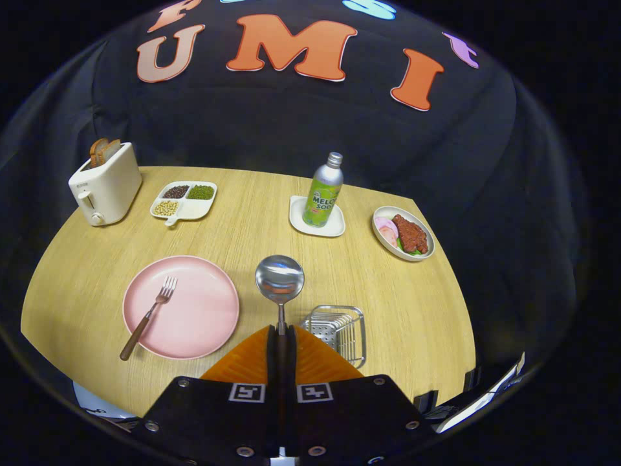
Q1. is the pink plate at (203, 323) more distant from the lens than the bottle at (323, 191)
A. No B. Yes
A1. A

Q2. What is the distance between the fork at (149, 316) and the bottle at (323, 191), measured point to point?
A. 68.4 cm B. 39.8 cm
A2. B

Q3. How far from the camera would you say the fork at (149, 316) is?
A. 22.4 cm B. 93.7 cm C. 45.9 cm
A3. A

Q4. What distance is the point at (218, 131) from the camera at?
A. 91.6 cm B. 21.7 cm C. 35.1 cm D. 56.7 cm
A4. D

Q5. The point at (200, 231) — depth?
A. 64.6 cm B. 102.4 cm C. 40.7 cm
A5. C

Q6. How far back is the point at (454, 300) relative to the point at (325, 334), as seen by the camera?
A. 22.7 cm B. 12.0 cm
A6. B

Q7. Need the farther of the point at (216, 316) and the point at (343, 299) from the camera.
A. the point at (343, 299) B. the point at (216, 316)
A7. A

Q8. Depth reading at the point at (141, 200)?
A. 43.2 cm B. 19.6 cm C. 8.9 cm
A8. A

